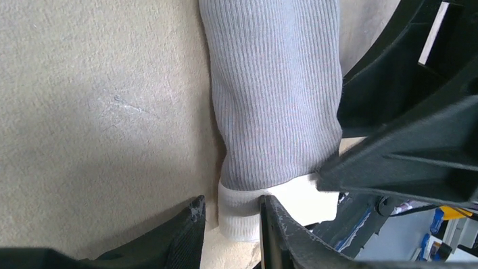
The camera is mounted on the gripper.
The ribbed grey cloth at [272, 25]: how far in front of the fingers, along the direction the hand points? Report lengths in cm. 3.1
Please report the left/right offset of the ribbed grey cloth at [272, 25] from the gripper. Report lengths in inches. 0.6 right
